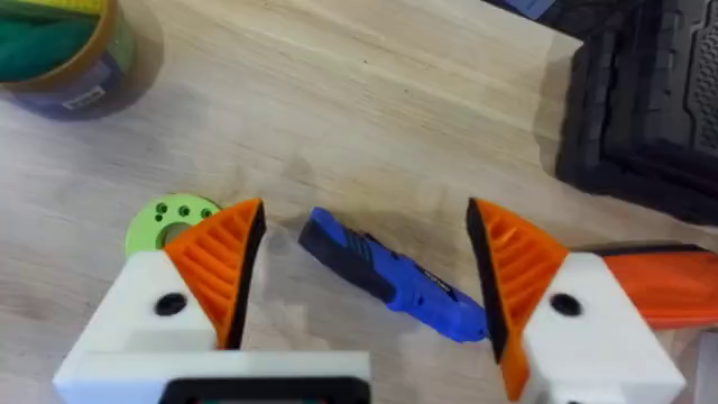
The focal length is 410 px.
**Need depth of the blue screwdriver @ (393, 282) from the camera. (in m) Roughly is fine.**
0.36 meters

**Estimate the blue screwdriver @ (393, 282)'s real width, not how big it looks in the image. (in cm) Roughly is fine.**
5 centimeters

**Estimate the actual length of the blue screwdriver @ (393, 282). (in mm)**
200 millimeters

